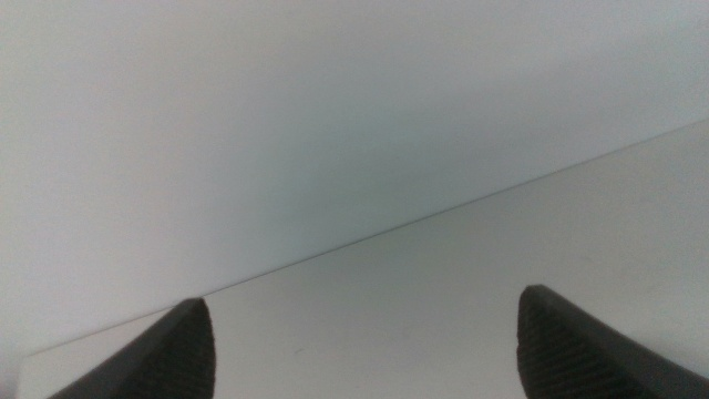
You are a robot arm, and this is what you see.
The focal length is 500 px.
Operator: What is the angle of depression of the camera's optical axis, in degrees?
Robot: 40°
